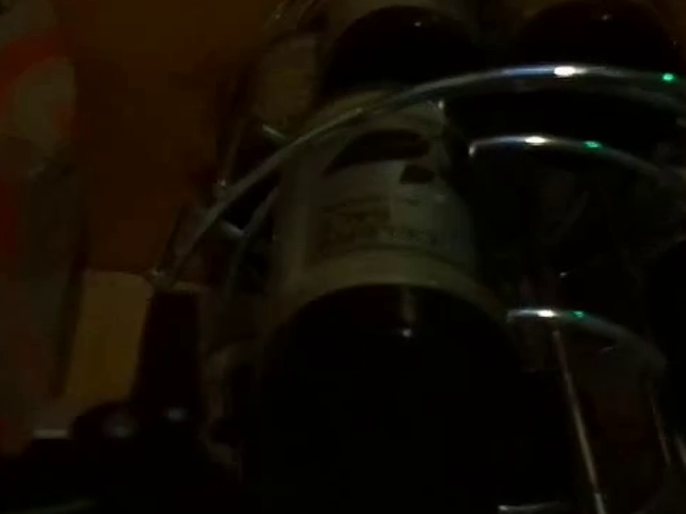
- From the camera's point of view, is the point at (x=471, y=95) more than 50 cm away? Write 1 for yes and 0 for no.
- 0
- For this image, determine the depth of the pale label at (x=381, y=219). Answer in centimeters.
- About 19.1 cm.
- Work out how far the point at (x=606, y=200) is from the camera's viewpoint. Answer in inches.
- About 10.4 in.
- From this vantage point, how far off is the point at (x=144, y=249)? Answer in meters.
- About 0.457 m.
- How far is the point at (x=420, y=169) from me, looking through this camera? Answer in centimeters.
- About 20.8 cm.
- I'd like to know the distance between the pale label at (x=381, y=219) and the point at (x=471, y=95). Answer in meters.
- About 0.061 m.
